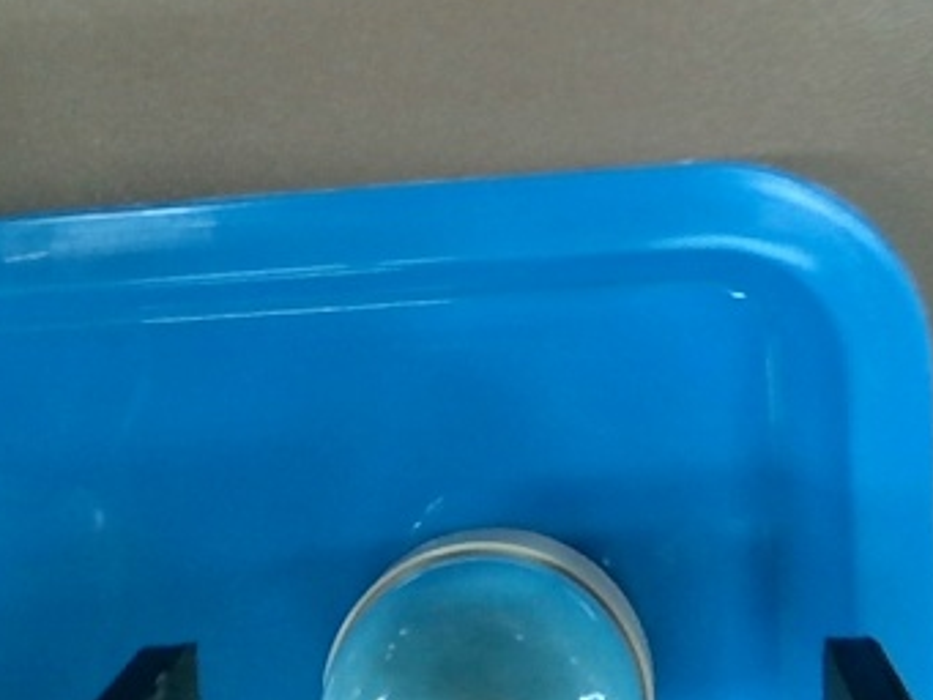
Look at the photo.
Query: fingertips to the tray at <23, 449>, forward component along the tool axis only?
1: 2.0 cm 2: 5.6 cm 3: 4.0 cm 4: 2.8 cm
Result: 2
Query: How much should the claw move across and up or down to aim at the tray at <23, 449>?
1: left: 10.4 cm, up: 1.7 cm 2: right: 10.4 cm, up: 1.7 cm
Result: 1
